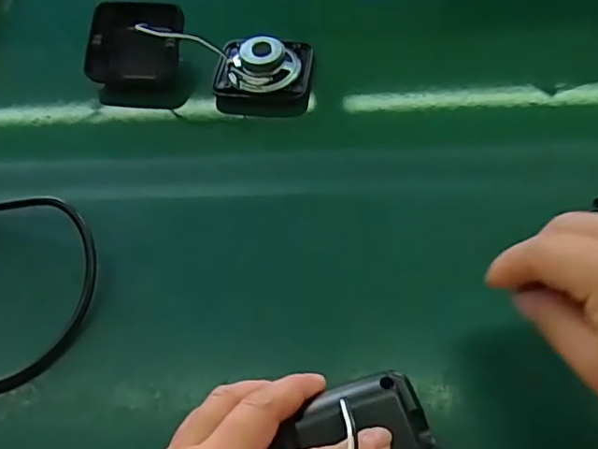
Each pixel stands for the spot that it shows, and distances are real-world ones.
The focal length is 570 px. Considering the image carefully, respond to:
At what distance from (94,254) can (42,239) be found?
6.0cm

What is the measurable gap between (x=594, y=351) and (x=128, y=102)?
1.260 feet

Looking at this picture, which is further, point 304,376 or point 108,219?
point 108,219

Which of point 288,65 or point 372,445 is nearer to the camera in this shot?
point 372,445

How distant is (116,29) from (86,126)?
0.285 ft

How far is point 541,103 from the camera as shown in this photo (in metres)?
0.408

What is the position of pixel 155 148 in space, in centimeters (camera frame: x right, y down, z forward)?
(-10.7, -5.7, 42.7)

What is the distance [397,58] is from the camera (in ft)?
2.532

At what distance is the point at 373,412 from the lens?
0.266m

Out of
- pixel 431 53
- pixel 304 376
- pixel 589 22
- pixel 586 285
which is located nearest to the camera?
pixel 586 285

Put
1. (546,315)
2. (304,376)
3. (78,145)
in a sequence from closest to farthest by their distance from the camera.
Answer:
(546,315)
(304,376)
(78,145)

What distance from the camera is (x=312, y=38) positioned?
2.471 feet

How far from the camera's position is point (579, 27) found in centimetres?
69.7

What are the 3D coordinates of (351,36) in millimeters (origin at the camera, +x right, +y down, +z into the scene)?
(70, -249, 761)

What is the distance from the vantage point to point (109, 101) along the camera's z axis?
46.2cm

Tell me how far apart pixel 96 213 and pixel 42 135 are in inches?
4.37

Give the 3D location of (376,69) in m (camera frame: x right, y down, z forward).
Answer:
(0.105, -0.210, 0.778)

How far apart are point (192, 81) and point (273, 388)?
0.980ft

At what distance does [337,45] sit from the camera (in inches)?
30.06

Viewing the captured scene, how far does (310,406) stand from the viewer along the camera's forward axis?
271 millimetres

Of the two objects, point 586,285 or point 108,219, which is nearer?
point 586,285

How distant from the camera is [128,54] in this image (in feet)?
1.528
